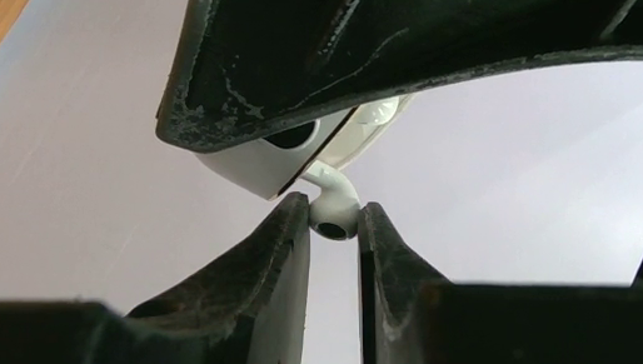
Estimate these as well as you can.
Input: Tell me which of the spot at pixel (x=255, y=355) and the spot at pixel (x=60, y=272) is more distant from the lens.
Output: spot at pixel (x=60, y=272)
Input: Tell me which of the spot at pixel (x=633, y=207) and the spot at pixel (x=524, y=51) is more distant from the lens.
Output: spot at pixel (x=633, y=207)
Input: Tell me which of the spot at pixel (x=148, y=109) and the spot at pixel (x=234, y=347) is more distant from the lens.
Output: spot at pixel (x=148, y=109)
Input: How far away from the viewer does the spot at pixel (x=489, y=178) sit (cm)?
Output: 77.0
